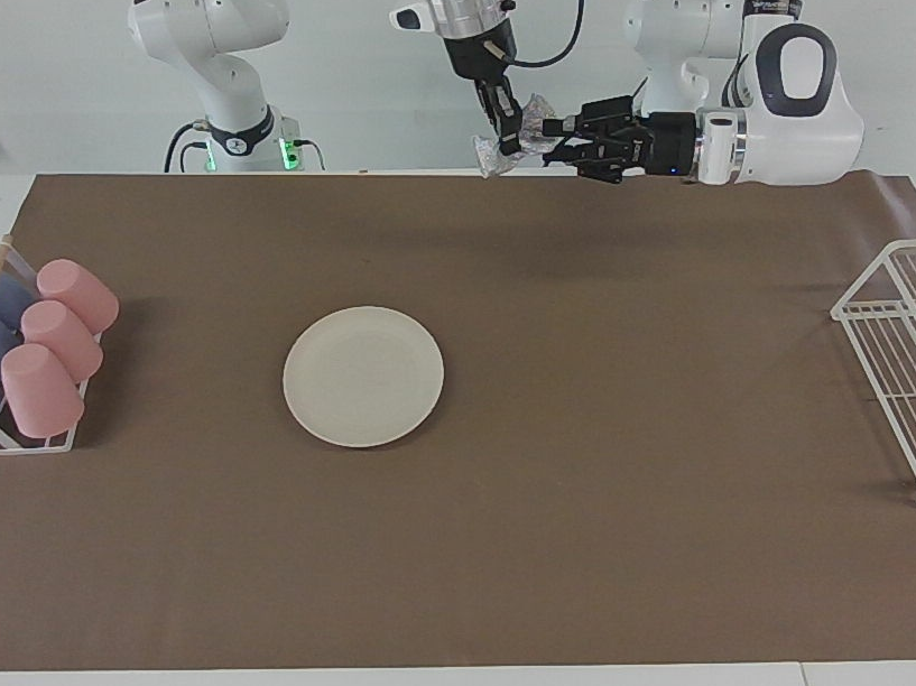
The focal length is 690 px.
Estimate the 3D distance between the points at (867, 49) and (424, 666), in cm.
185.7
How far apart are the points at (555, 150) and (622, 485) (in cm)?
44.8
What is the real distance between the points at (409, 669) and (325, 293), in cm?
55.6
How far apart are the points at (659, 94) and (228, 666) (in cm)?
111.1
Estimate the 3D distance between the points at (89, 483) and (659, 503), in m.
0.749
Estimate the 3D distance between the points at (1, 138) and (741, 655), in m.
2.129
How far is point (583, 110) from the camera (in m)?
0.788
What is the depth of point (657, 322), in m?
1.072
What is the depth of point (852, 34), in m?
1.757
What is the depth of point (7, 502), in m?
0.884
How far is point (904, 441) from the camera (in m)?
0.938
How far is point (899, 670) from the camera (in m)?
0.790
